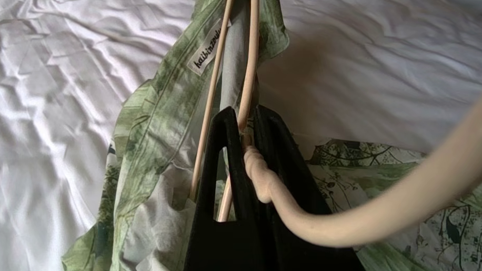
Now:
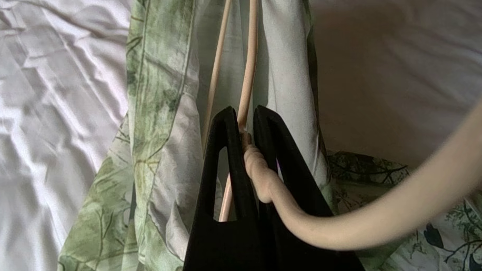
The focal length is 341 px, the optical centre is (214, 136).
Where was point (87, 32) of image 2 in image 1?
[105, 37]
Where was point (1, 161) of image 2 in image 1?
[24, 141]
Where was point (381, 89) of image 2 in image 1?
[364, 85]
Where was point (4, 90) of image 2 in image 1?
[29, 82]
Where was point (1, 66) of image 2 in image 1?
[27, 63]
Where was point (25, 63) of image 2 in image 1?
[49, 61]
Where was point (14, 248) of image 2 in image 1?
[34, 213]
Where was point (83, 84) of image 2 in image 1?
[100, 79]
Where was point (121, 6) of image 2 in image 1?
[136, 18]
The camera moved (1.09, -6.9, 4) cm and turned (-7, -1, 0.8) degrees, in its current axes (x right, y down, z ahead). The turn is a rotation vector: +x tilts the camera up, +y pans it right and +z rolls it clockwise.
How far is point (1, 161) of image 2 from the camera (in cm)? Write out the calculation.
In image 1: (24, 141)
Lens distortion: small
Without the rotation = (24, 141) rotated by (7, 1, -0.8) degrees = (31, 102)
Disparity in y = 102 − 161 = -59 px
Pixels from centre = 102 − 136 = -34 px
Depth = (focal length × move down − pixels from centre × move ahead) ÷ disparity = (341 × (-6.9) − (-34) × 4) ÷ (-59) = (-2352.9 − (-136)) ÷ (-59) = -2216.9 ÷ (-59) = 37.6 cm
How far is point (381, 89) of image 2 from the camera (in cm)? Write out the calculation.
In image 1: (364, 85)
Lens distortion: small
Without the rotation = (364, 85) rotated by (7, 1, -0.8) degrees = (374, 39)
Disparity in y = 39 − 89 = -50 px
Pixels from centre = 39 − 136 = -97 px
Depth = (focal length × move down − pixels from centre × move ahead) ÷ disparity = (341 × (-6.9) − (-97) × 4) ÷ (-50) = (-2352.9 − (-388)) ÷ (-50) = -1964.9 ÷ (-50) = 39.3 cm
